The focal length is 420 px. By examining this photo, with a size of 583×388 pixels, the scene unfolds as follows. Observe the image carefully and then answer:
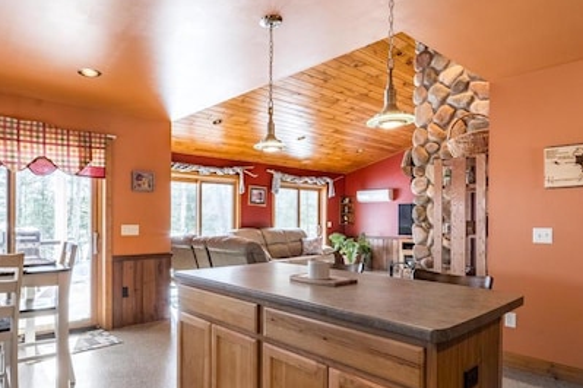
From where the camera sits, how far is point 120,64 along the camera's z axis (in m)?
3.01

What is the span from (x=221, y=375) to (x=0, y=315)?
4.17 feet

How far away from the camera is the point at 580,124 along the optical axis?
10.6 feet

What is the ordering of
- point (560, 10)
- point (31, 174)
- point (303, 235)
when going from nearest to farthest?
point (560, 10) → point (31, 174) → point (303, 235)

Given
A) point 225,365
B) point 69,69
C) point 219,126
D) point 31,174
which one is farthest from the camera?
point 219,126

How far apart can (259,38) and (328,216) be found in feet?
25.6

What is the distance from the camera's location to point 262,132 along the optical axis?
22.6ft

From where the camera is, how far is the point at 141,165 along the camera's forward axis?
14.5ft

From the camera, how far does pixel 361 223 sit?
10.3 metres

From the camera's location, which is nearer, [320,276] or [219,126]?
[320,276]

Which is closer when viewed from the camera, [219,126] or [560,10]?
[560,10]

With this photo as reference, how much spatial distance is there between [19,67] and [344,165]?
776 cm

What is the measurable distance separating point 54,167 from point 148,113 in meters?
1.14

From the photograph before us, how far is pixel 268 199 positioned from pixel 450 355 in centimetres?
758

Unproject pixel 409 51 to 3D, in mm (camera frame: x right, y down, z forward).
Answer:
(1307, -1622, 5113)

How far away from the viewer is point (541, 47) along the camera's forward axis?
9.80ft

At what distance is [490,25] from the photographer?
264 centimetres

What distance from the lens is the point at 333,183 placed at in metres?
10.4

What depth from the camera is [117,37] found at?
8.42 feet

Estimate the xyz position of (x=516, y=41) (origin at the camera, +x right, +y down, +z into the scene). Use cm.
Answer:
(137, -94, 288)

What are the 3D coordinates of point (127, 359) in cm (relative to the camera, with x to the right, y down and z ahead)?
(-136, 138, 321)

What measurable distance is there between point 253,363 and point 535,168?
2684 mm

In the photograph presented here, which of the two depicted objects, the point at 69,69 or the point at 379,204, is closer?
the point at 69,69
